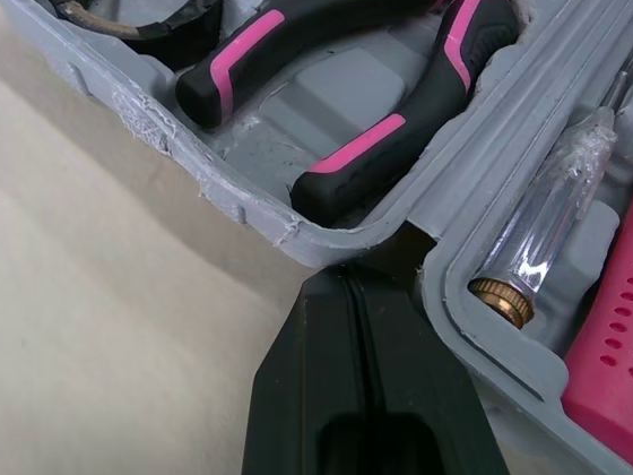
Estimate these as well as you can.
The point at 544,158 has a depth from the camera of 111 mm.
A string stretched from the point at 566,457 to the point at 278,53 would measure 107 mm.
The point at 511,255 is at a depth of 97 mm.
The point at 421,284 has a depth from the camera of 83 mm.
The distance from the camera to the point at 566,457 comes out to 77 mm.
Looking through the camera, the point at 441,330 is about 79 mm away.
